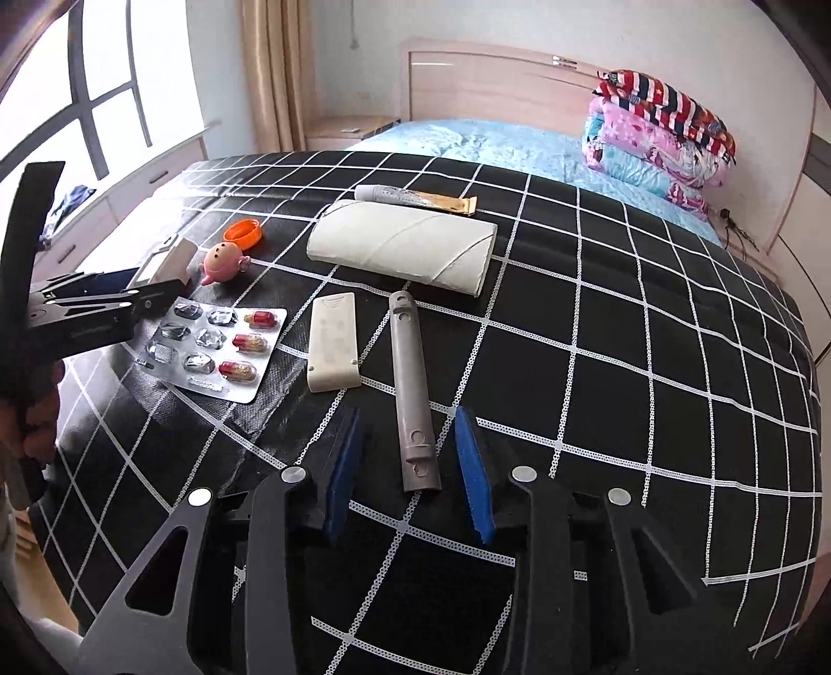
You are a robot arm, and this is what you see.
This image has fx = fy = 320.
Input: Tell me the x, y and z of the cardboard roll as seen from the camera, in cm, with x forward, y left, z up.
Output: (15.7, 0.6, 4.8)
Input: Give the pill blister pack's coordinates in the camera frame, in cm, with axes x forward, y left, z up.
Output: (15.2, 11.0, -0.3)
